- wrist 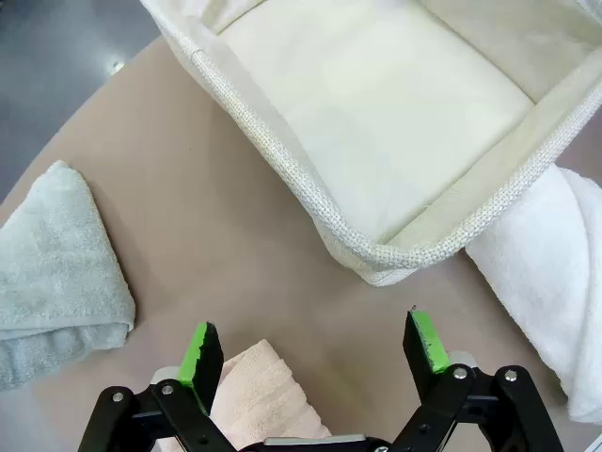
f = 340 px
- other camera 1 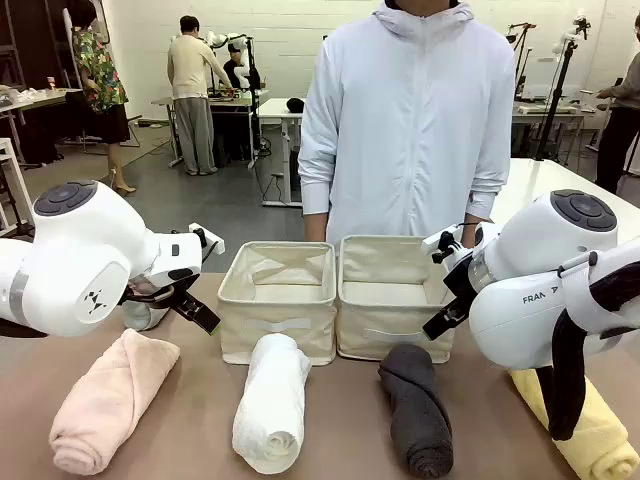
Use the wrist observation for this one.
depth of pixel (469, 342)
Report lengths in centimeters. 22.5cm
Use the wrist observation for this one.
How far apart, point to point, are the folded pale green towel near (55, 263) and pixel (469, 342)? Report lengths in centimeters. 30.7cm
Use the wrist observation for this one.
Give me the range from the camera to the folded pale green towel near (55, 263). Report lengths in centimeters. 19.5cm
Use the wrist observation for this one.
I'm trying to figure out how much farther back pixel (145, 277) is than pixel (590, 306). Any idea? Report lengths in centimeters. 12.4cm
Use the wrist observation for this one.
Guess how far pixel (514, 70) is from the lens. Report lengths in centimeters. 22.2cm
